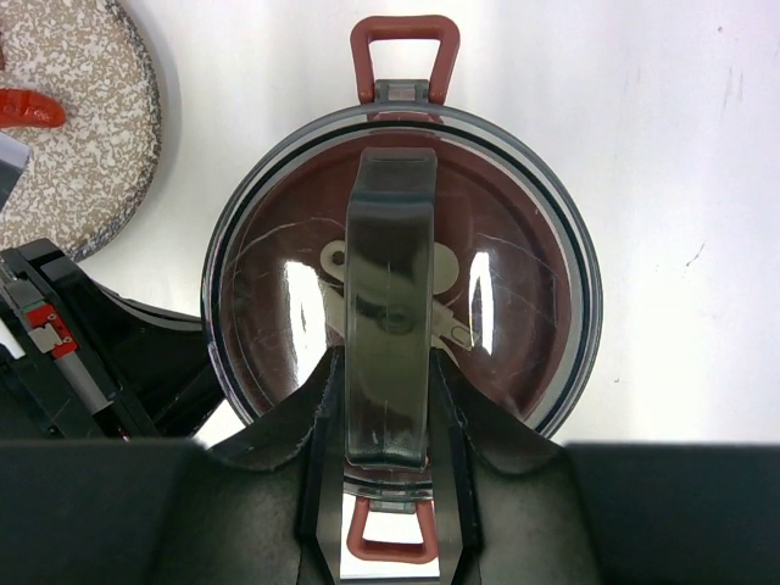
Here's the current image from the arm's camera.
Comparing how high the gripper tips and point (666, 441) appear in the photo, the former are higher.
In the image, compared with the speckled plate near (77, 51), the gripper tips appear lower.
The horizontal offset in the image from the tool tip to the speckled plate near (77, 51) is 0.261 m left.
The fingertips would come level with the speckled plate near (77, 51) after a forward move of 0.328 m.
